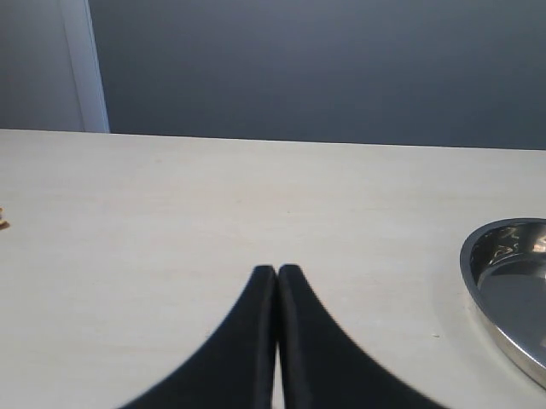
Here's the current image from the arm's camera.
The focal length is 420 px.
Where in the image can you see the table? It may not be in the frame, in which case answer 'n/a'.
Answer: (43, 234)
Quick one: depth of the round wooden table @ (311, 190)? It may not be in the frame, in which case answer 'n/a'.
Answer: n/a
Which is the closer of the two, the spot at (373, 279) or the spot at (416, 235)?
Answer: the spot at (373, 279)
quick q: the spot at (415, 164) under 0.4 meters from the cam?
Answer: no
